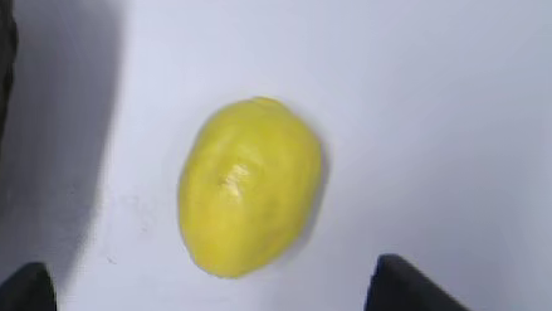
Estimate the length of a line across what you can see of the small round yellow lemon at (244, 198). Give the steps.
Actual size ≈ 8.3 cm
Opposite edges: (207, 272), (289, 109)
Size in the image = √((289 − 207)² + (272 − 109)²) = 182 px
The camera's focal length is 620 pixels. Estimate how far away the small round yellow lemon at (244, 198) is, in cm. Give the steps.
Depth = focal length × actual size / size in the image = 620 × 8.3 / 182 = 28.3 cm
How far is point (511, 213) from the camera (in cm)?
30.6
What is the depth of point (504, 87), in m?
0.30
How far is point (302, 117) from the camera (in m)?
0.31
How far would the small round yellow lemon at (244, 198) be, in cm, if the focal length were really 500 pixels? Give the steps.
Depth = focal length × actual size / size in the image = 500 × 8.3 / 182 = 22.8 cm
